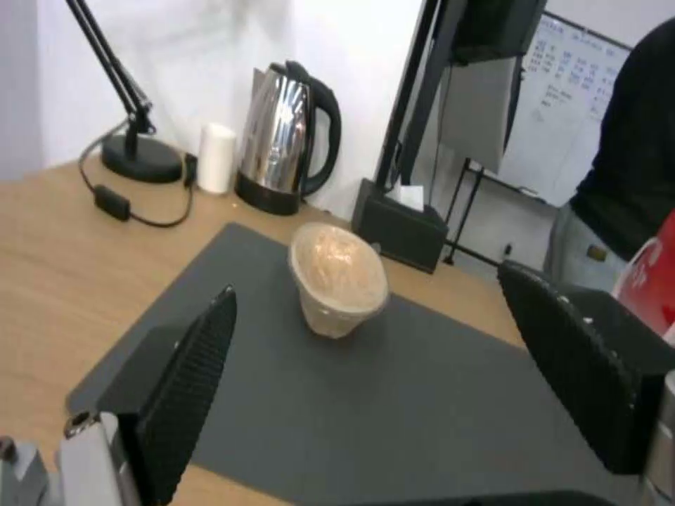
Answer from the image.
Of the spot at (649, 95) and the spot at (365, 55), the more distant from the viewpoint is the spot at (649, 95).
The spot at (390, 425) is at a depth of 38.5 centimeters.
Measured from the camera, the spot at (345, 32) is 76.0 centimeters away.
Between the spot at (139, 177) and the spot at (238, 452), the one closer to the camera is the spot at (238, 452).
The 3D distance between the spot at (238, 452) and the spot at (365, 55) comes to 68.5 centimeters.
